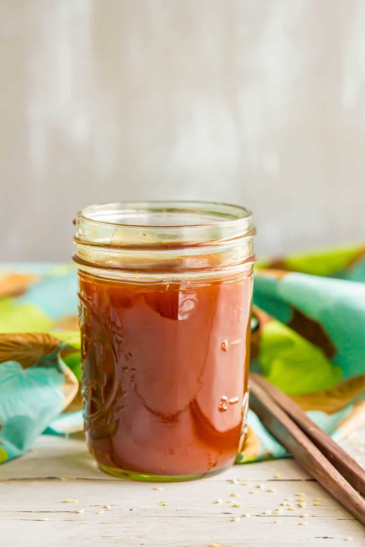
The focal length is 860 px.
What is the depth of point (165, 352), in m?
0.319
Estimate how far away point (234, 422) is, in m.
0.340
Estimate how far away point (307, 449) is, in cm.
33.9
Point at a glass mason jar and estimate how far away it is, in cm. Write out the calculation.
Location: (165, 335)
Edges: (165, 201), (165, 479)
Apparent size = 479 - 201 = 278 px
Physical size ~ 10.5 cm
Distance from the camera = focal length * physical size / apparent size = 860 * 10.5 / 278 = 32.5 cm
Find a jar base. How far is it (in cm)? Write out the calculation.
Location: (156, 477)
Edges: (99, 468), (227, 468)
Apparent size = 227 - 99 = 128 px
Physical size ~ 4.9 cm
Distance from the camera = focal length * physical size / apparent size = 860 * 4.9 / 128 = 32.9 cm
